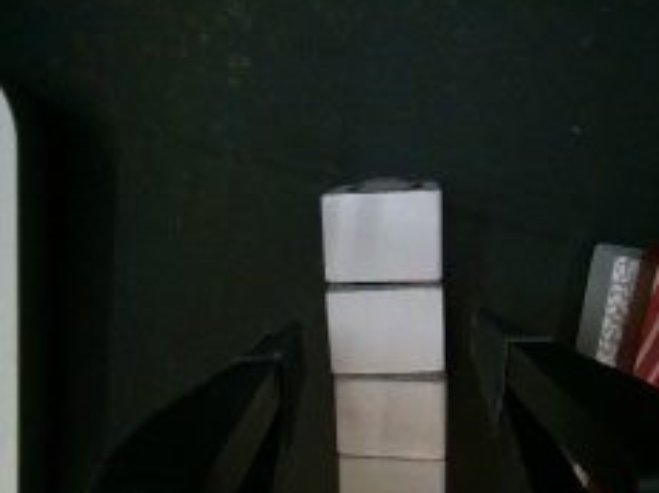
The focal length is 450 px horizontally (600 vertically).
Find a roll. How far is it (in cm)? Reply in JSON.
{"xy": [386, 420], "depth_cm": 14.0}
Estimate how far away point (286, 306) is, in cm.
18.4
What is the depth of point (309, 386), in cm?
18.8
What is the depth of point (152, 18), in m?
0.173
